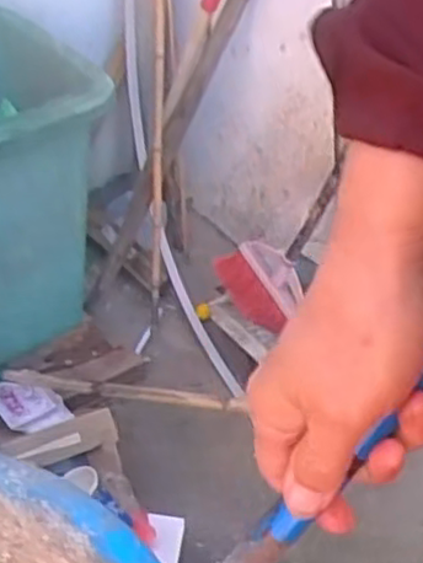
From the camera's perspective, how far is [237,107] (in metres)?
1.708

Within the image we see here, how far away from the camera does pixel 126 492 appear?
1.265 metres

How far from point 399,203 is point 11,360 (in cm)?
131.1

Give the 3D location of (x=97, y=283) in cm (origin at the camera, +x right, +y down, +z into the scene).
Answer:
(-22.8, 0.4, 168.8)

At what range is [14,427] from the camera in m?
1.339

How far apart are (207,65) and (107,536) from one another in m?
1.269

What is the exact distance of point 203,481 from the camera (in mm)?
1457

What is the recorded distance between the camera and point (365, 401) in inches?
12.84

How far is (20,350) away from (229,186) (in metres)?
0.602

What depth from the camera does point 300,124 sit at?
1.643 meters

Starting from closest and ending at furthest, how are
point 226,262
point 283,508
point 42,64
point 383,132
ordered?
point 383,132, point 283,508, point 42,64, point 226,262

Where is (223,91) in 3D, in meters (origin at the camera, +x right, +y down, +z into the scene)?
(0.020, -0.357, 1.648)

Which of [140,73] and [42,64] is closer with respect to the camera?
[42,64]

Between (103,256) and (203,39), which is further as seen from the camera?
(103,256)

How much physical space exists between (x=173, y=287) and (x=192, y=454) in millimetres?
375

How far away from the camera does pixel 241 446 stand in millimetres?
1494

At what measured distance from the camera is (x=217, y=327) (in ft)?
5.353

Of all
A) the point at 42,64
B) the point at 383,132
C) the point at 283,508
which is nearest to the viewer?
the point at 383,132

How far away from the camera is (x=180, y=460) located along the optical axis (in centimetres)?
146.9

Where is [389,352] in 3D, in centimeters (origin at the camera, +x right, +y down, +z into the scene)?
(6.7, 2.7, 32.4)

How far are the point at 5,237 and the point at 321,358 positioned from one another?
1.098 m

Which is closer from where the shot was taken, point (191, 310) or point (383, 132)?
point (383, 132)

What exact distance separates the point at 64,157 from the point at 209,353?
0.582 meters
